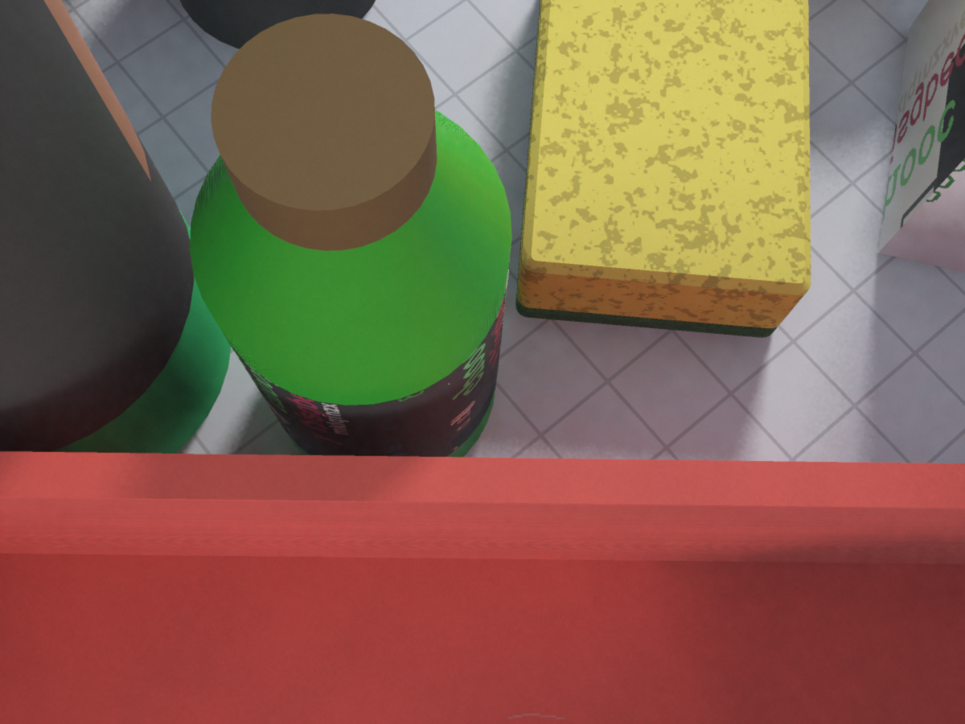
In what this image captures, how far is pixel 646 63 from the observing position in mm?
256

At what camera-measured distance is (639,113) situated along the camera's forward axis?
252 mm

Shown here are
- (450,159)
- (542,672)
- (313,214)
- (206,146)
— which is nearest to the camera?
(313,214)

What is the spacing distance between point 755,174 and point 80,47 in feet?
0.491

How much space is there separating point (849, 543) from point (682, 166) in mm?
91

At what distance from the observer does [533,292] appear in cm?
25.3

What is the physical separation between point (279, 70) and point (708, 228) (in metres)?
0.126

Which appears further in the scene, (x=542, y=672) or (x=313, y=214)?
(x=542, y=672)

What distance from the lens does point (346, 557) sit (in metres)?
0.248

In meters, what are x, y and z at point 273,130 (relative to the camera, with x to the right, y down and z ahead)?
(-0.028, -0.031, 0.143)

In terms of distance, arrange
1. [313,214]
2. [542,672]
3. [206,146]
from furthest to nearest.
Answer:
[206,146]
[542,672]
[313,214]

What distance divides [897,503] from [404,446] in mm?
93

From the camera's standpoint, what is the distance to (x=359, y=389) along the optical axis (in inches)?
6.93

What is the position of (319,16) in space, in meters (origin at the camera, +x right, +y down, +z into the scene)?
(-0.023, -0.048, 0.148)

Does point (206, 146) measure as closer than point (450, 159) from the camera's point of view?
No

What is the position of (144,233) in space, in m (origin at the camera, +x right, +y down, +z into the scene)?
(-0.061, -0.023, 0.194)

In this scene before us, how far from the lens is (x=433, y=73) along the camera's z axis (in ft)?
0.956

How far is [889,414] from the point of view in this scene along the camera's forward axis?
0.264 metres

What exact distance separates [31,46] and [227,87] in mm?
26

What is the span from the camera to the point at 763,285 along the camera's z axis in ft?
0.788

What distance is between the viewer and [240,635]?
243mm

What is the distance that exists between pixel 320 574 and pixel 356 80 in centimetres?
13.5

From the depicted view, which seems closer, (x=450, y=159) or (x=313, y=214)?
(x=313, y=214)
